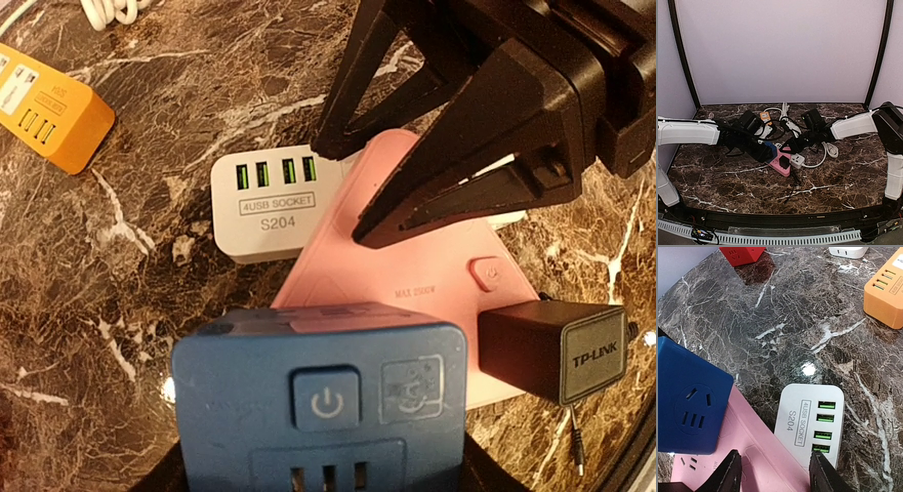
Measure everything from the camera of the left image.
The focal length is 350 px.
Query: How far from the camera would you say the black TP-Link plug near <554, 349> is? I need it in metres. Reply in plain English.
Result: Looking through the camera, the black TP-Link plug near <554, 349> is about 0.083 m away.
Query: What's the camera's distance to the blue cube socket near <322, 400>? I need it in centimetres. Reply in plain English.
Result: Seen from the camera, the blue cube socket near <322, 400> lies at a depth of 5.9 cm.
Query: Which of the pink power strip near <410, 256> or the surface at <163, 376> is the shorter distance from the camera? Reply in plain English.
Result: Between the pink power strip near <410, 256> and the surface at <163, 376>, the one closer to the camera is the pink power strip near <410, 256>.
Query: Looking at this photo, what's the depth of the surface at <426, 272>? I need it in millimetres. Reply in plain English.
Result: The surface at <426, 272> has a depth from the camera of 127 mm.
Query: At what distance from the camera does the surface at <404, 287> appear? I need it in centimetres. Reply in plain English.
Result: From the viewpoint of this photo, the surface at <404, 287> is 12.6 cm away.
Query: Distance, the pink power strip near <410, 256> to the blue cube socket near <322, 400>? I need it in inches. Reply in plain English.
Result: Going straight from the pink power strip near <410, 256> to the blue cube socket near <322, 400> covers 3.1 in.
